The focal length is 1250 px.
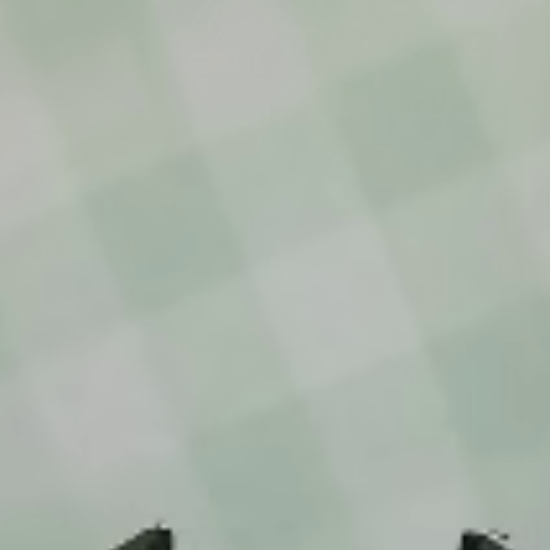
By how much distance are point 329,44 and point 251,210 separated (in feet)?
0.172

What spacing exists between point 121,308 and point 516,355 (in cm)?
11.8

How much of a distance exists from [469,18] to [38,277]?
0.486 feet

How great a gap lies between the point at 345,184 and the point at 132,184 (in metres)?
0.064

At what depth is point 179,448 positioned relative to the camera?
376mm

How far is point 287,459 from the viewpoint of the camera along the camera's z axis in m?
0.370

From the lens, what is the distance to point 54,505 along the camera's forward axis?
1.257ft

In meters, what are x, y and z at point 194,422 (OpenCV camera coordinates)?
(-0.024, 0.045, 0.375)

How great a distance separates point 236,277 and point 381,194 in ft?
0.162

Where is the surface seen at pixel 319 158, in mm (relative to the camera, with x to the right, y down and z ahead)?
(13, -34, 365)

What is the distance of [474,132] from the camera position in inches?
14.05

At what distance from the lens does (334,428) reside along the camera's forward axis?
367mm

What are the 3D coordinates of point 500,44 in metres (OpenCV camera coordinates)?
(0.063, -0.065, 0.354)

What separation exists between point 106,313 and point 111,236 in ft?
0.077

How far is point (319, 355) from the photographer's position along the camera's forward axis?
367mm

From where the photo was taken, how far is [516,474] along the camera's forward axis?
358mm

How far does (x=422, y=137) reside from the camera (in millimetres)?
360

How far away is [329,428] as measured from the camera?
1.205 ft
